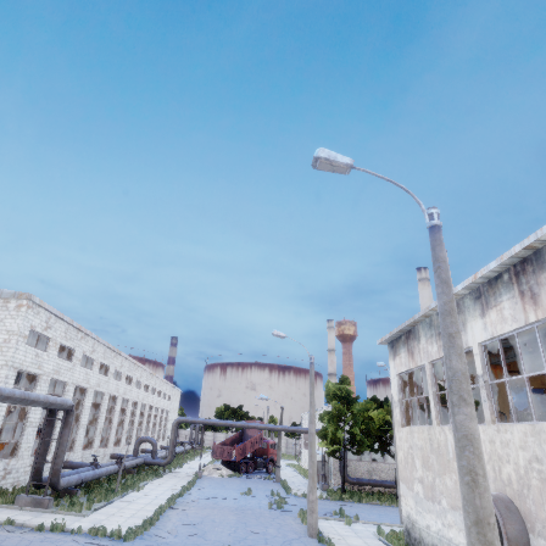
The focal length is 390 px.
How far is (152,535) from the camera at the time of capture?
17612 mm

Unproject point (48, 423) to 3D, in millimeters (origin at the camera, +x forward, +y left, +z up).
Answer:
(21272, 12783, -8491)

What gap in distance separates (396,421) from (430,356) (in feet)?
18.4

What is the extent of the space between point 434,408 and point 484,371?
4218 mm

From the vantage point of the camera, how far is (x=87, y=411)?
34235mm

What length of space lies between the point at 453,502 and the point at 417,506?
3.71 metres

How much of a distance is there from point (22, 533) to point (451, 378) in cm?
1818

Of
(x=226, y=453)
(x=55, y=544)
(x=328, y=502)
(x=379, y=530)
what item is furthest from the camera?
(x=226, y=453)

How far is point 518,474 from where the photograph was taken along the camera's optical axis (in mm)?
12571

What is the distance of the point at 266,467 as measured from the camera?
5019cm

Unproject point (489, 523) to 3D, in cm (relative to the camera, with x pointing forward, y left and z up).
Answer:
(626, -306, -360)

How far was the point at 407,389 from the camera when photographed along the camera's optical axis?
69.8 feet

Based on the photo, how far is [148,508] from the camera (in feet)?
74.6

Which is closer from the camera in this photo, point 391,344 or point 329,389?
point 391,344

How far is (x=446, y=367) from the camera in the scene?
7.23 meters

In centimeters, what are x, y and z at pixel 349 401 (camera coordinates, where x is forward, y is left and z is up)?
(3774, -671, -1176)

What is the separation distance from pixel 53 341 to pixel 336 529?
861 inches

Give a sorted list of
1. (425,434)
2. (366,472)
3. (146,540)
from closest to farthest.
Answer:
(146,540) → (425,434) → (366,472)

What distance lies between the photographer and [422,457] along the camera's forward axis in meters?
18.9

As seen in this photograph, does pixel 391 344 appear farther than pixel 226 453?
No

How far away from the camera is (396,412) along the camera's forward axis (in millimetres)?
22220

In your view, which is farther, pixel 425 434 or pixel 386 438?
pixel 386 438

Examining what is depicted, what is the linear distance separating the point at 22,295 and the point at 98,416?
1888cm
